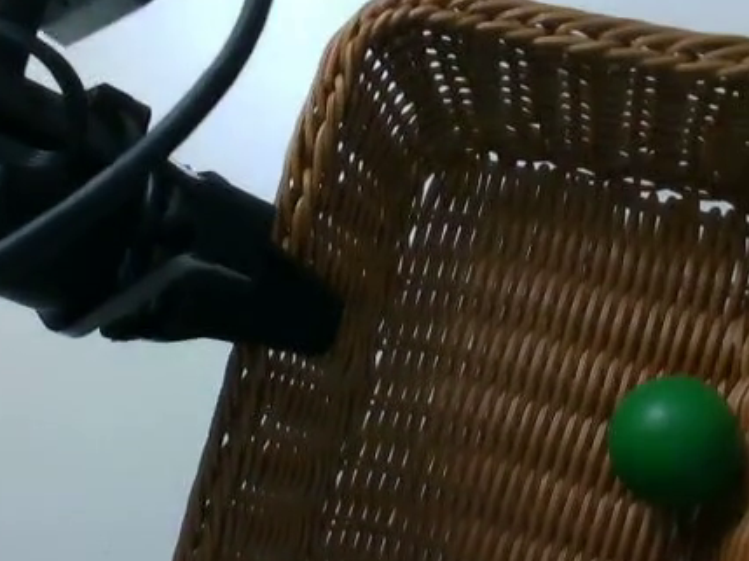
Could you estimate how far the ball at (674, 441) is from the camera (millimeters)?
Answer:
Close to 369 millimeters.
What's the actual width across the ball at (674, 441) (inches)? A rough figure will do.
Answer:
Around 2 inches, I'd say.
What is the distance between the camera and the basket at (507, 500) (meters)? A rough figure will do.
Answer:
Roughly 0.42 meters from the viewpoint.
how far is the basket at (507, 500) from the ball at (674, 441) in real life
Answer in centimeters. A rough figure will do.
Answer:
Around 8 centimeters.
